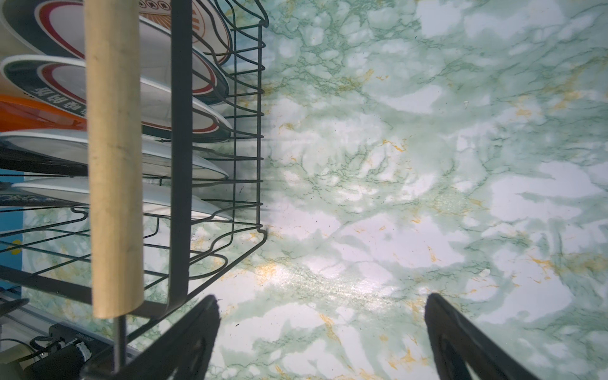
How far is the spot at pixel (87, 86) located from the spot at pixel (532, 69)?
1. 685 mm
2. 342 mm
2.
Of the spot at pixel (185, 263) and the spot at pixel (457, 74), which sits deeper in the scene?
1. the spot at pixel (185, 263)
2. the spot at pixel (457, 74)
2.
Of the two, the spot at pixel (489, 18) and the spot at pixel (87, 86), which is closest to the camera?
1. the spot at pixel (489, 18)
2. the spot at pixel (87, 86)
2.
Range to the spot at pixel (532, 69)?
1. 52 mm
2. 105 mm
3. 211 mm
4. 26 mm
3.
